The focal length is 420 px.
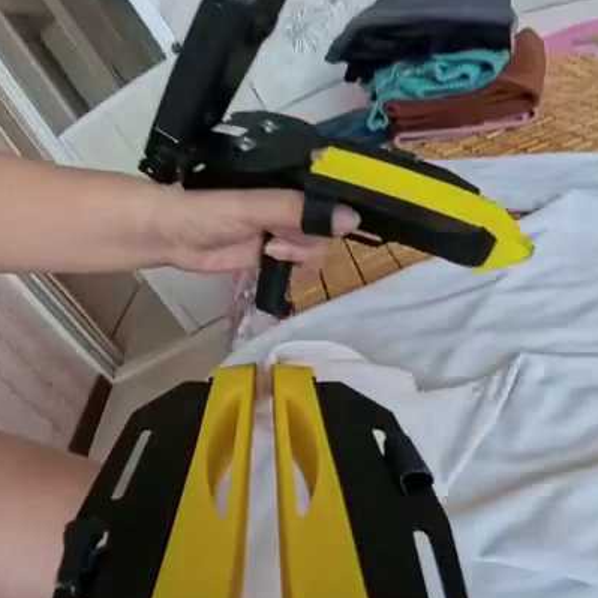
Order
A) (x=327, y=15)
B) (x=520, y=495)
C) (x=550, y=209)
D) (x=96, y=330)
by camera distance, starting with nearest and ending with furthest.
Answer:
(x=520, y=495) < (x=550, y=209) < (x=327, y=15) < (x=96, y=330)

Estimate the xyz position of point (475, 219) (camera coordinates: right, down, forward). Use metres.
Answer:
(0.079, -0.037, 0.180)

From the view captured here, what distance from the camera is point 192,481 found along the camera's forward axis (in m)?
0.07

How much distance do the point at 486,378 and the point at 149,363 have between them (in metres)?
1.43

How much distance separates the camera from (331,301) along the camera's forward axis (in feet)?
1.19

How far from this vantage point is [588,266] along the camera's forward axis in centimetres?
27.3

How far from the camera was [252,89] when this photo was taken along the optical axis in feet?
3.16

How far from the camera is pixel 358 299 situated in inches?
13.95

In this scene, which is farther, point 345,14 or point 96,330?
point 96,330

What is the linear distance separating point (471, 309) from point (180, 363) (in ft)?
4.08

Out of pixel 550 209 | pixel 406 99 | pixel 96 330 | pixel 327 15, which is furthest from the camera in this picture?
pixel 96 330

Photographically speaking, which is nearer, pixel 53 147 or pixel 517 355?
pixel 517 355

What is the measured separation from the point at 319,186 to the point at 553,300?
189 millimetres

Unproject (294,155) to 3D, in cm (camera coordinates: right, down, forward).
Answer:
(-0.1, -7.0, 20.0)

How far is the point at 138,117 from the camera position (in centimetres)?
107.9

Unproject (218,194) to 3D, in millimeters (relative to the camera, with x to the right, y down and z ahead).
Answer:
(-41, -55, 215)

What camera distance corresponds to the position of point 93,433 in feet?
4.24

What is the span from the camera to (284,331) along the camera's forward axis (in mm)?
372

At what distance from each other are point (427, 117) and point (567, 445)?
55.0cm

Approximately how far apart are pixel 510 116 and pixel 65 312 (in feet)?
4.82

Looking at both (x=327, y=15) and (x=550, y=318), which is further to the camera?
(x=327, y=15)

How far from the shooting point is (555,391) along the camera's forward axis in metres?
0.21

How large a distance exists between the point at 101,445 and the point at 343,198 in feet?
4.47
